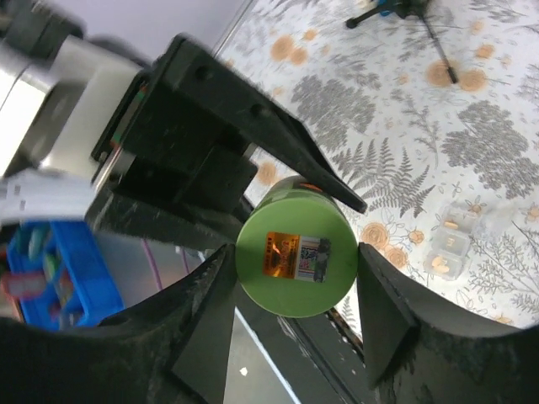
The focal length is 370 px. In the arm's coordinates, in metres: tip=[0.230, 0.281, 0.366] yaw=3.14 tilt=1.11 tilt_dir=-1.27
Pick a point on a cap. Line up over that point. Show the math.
Cap: pixel (275, 287)
Spot straight below the gripper: (447, 258)
Offset right in the picture: about -0.005 m
Offset up in the picture: about -0.015 m
Picture right, in the arm's axes = (cos(yaw), sin(yaw)) = (cos(3.14), sin(3.14)) = (-1.000, 0.002)
Picture up, in the arm's axes = (-sin(yaw), cos(yaw)) = (-0.002, -1.000)
Move = offset right * picture right + offset up * picture up = -0.005 * (-1.000, 0.002) + (-0.015) * (-0.002, -1.000) = (0.005, 0.015) m
New position = tip + move = (0.230, 0.281) + (0.005, 0.015) = (0.235, 0.296) m
Length of the move = sqrt(0.005^2 + 0.015^2) = 0.016 m
Lined up before moving (within 0.02 m)? 0.016 < 0.02, so yes
